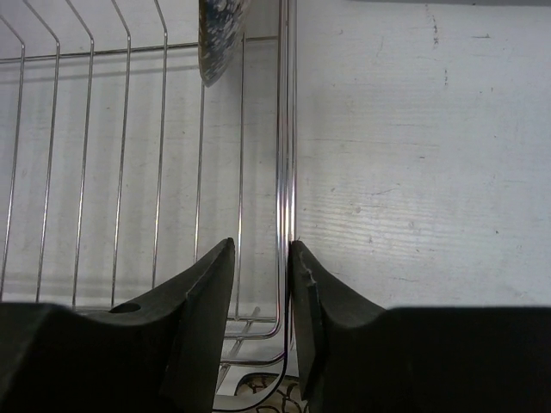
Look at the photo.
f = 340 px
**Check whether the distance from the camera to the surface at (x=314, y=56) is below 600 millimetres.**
Yes.

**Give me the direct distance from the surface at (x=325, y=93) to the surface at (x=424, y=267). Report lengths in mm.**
144 millimetres.

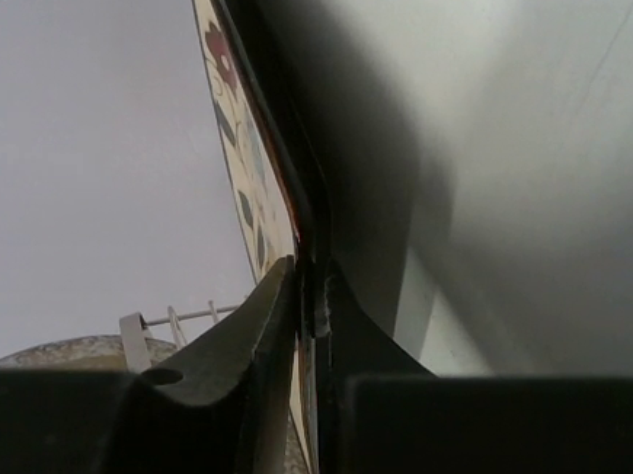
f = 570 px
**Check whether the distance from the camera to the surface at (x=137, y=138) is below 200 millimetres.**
No.

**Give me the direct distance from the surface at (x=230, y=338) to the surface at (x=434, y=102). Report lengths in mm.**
62 millimetres.

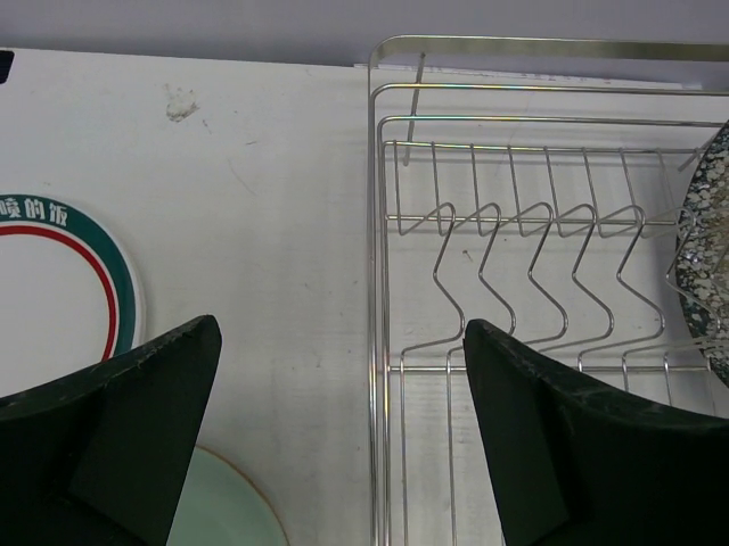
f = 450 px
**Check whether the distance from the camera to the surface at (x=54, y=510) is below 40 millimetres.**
No.

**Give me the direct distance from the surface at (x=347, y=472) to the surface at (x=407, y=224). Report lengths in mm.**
187 millimetres.

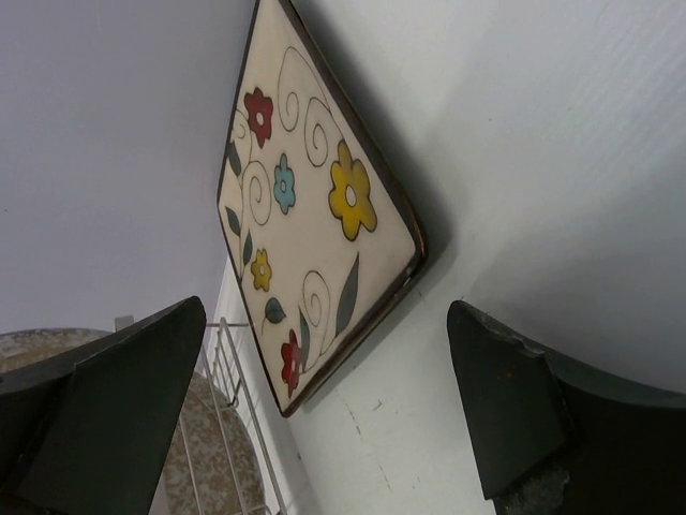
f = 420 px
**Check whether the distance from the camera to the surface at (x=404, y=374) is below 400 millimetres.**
Yes.

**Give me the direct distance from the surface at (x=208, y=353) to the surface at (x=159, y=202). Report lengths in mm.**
273 millimetres.

